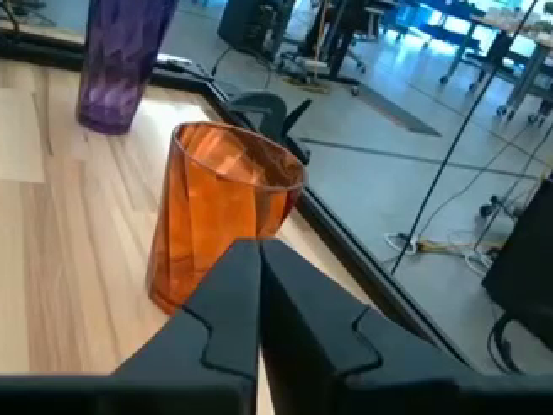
1. In the direction the gripper is pointing, how far off is the orange tumbler?
[A] 47.9 cm
[B] 19.3 cm
[C] 30.4 cm
[D] 75.3 cm
B
2. How far should the hand move laterally to line up with the orange tumbler?
0.7 cm left
